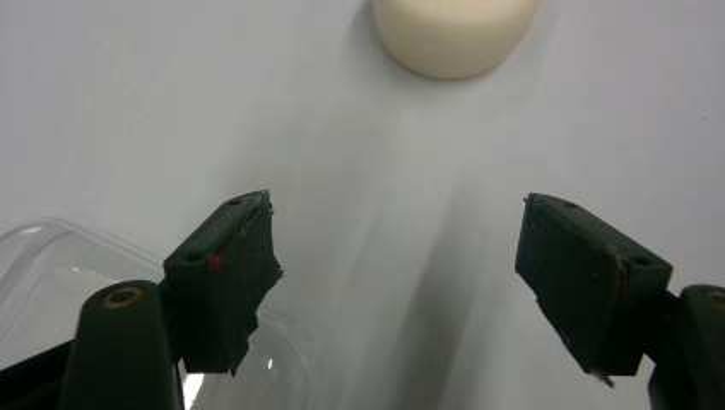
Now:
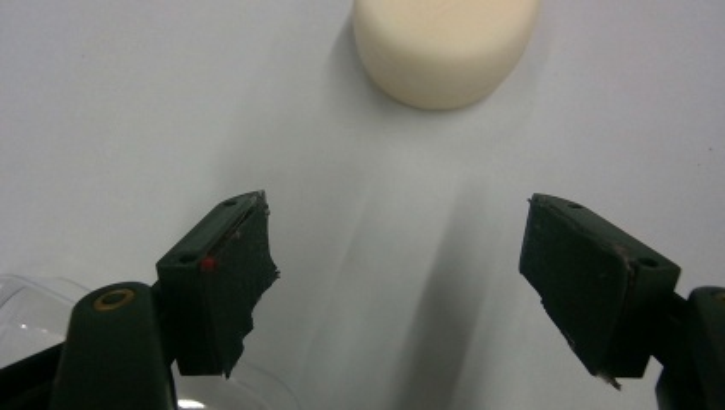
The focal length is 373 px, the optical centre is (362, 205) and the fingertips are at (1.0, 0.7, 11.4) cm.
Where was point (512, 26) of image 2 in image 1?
out of view
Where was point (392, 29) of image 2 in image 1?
out of view
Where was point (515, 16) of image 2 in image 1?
out of view
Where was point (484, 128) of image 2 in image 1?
[492, 99]
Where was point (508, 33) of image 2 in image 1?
[517, 1]
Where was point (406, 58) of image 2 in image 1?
[421, 23]
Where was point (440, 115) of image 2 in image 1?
[450, 85]
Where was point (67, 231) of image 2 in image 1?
[101, 185]
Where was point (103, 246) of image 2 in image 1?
[134, 201]
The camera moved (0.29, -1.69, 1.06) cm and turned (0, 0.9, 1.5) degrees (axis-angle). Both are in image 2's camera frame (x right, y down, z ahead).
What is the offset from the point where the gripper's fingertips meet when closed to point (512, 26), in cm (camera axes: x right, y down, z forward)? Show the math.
Match in image 1: out of view, so can't triangulate
Estimated depth ≈ 12.0 cm
Right of the camera = (x - centre x) * depth / focal length = (512 - 362) * 12.0 / 373 = 4.8 cm
Down from the camera = (y - centre y) * depth / focal length = (26 - 205) * 12.0 / 373 = -5.8 cm
Offset = (right, down, depth) - fingertips = (4.8, -5.8, 12.0) - (1.0, 0.7, 11.4) = (3.8, -6.5, 0.6) cm
Would closing now pinch that exact spot? no
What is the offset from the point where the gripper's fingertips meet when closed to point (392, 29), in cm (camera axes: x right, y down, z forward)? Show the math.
Match in image 1: out of view, so can't triangulate
Estimated depth ≈ 12.0 cm
Right of the camera = (x - centre x) * depth / focal length = (392 - 362) * 12.0 / 373 = 1.0 cm
Down from the camera = (y - centre y) * depth / focal length = (29 - 205) * 12.0 / 373 = -5.7 cm
Offset = (right, down, depth) - fingertips = (1.0, -5.7, 12.0) - (1.0, 0.7, 11.4) = (0.0, -6.4, 0.6) cm
Would closing now pinch that exact spot? no
